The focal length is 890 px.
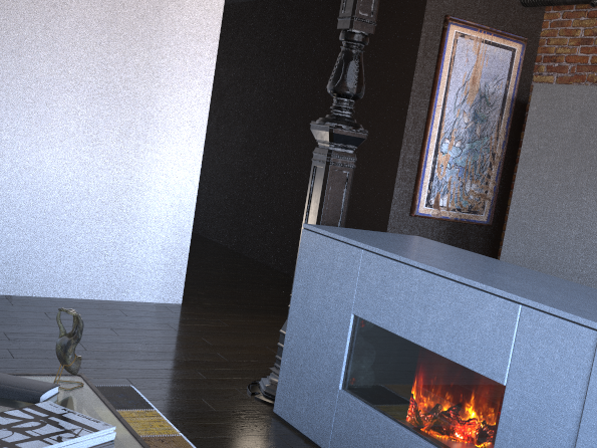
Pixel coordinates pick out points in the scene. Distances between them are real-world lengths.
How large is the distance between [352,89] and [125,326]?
77.7 inches

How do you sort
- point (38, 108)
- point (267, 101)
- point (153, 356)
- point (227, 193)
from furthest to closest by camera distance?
point (227, 193) > point (267, 101) > point (38, 108) > point (153, 356)

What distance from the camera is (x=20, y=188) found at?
5.29 meters

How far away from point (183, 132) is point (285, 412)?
2.48 meters

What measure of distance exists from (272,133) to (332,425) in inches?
204

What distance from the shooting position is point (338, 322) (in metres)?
3.43

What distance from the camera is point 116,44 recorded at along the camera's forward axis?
17.8 ft

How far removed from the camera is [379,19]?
6896 mm

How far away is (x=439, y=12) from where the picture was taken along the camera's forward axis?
6.44 metres

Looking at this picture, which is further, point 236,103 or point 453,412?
point 236,103

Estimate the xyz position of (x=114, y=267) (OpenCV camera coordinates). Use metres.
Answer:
(-1.13, 0.27, 5.62)

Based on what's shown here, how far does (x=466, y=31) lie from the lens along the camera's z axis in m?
6.51

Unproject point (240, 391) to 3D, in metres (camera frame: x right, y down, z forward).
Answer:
(-0.27, 0.77, 4.10)

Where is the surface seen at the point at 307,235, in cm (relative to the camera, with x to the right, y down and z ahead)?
(4, 5, 370)

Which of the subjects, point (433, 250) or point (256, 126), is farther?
point (256, 126)

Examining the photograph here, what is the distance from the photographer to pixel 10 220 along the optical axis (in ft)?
17.4

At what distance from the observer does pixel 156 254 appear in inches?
226

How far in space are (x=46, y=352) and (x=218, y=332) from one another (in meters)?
1.17

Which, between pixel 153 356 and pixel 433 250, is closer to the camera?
pixel 433 250

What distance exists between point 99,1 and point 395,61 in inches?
89.8

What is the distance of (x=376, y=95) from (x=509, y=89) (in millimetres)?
1015

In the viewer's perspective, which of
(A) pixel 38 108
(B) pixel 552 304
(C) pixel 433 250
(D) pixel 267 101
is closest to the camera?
(B) pixel 552 304

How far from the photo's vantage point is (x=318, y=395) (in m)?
3.51
